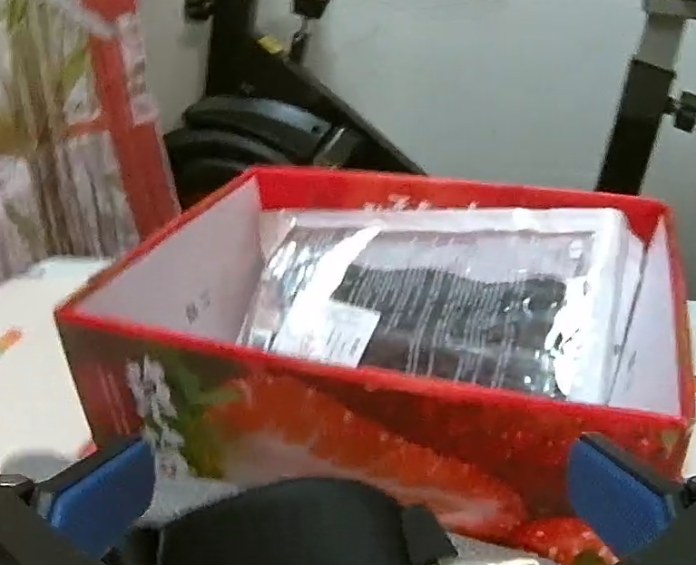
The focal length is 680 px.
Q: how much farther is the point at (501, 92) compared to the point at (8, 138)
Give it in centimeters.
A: Around 47 centimetres
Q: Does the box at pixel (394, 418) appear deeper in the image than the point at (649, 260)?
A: No
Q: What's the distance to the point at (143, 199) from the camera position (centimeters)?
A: Around 86 centimetres
